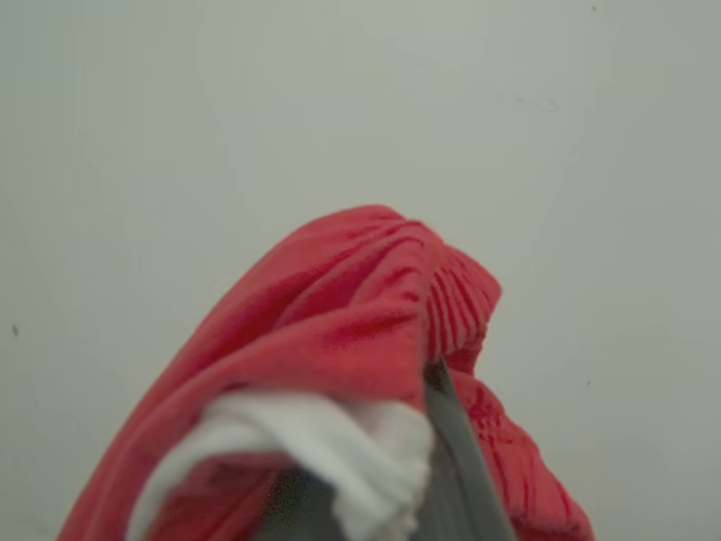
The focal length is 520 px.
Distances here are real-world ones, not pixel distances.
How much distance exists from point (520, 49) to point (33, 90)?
1.239ft

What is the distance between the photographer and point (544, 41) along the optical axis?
0.445 m

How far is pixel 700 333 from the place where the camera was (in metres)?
0.602

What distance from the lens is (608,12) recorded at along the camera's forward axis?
0.456 m

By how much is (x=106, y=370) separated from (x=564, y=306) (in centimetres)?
43.7

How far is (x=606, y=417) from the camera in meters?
0.572

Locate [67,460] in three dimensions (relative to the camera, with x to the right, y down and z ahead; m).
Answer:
(-0.226, 0.147, 0.397)

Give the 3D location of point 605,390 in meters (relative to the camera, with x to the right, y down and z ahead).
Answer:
(0.283, 0.139, 0.568)

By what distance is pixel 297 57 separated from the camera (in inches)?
15.56

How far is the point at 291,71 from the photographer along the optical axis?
0.396 meters

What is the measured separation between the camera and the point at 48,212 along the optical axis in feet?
1.215

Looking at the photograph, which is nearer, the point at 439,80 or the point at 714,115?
the point at 439,80

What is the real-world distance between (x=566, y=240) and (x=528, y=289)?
65 mm

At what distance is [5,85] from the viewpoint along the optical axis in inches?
13.83

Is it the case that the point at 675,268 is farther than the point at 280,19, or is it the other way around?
the point at 675,268

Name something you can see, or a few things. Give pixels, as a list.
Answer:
- red garment (354, 324)

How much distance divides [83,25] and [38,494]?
34.6cm

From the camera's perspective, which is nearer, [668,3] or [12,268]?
[12,268]
